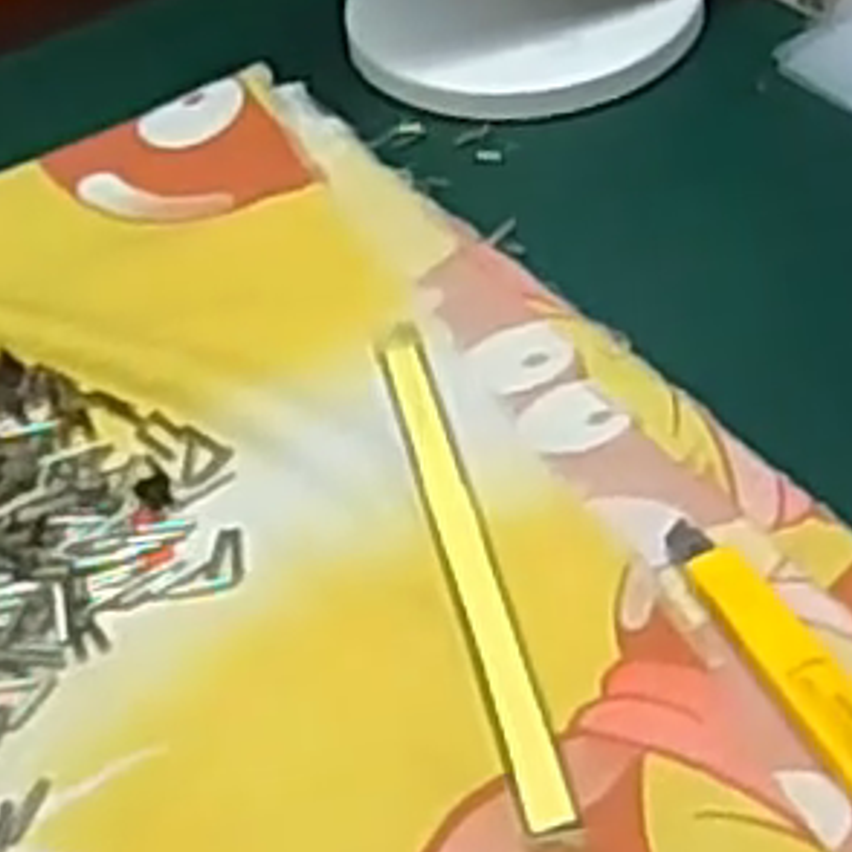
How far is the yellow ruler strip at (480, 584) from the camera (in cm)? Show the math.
Edges: (396, 330), (557, 838)
Actual size ~ 14.4 cm
Apparent size = sqrt((557 - 396)**2 + (838 - 330)**2) = 533 px
Focal length ~ 1770 px
Distance = focal length * actual size / apparent size = 1770 * 14.4 / 533 = 47.8 cm
